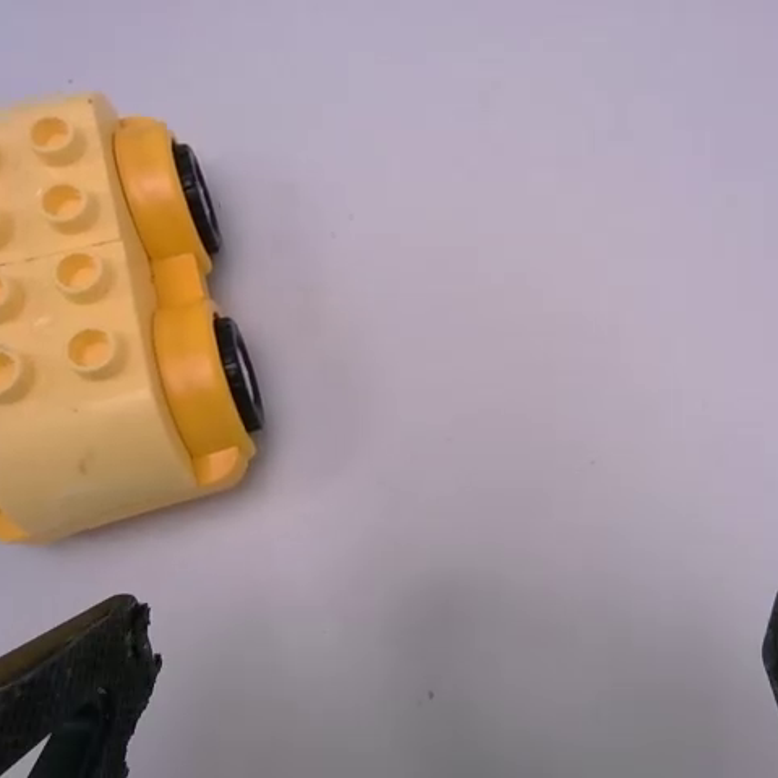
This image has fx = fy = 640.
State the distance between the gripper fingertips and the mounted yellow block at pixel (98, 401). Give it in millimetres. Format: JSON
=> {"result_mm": 75}
